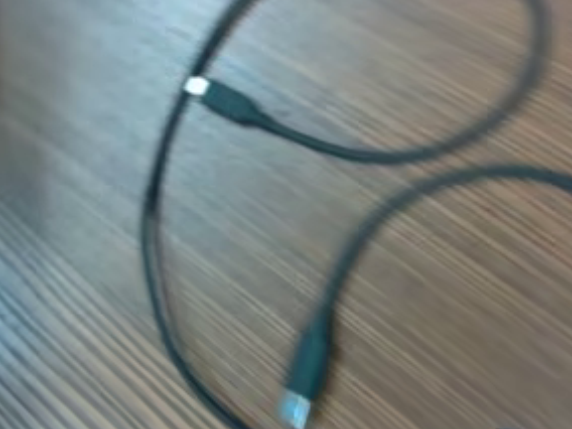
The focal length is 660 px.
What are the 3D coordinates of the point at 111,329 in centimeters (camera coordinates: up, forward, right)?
(-5.2, 29.2, -8.0)

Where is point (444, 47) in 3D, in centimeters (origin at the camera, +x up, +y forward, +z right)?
(6.7, 27.1, 6.3)

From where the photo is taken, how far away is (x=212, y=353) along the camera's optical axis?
27.9cm

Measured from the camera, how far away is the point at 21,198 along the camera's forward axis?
31.1 cm

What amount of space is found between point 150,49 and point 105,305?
4.76 inches

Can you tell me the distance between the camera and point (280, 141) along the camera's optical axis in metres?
0.282

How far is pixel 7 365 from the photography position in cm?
30.4

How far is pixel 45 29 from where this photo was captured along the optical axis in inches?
12.52

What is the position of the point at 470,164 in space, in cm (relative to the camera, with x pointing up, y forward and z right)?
(2.0, 26.3, 7.1)

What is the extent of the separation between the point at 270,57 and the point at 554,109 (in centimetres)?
11.6

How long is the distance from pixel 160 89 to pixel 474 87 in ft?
0.446

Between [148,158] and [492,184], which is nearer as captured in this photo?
[492,184]

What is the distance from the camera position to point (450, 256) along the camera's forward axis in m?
0.261

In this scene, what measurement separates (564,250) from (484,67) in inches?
3.03

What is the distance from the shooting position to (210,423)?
0.277 metres

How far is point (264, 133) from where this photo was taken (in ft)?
0.934

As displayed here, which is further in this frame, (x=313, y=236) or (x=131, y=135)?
(x=131, y=135)

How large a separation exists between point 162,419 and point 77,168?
0.405 ft

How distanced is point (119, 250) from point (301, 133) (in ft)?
0.322

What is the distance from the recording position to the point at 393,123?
0.892 ft
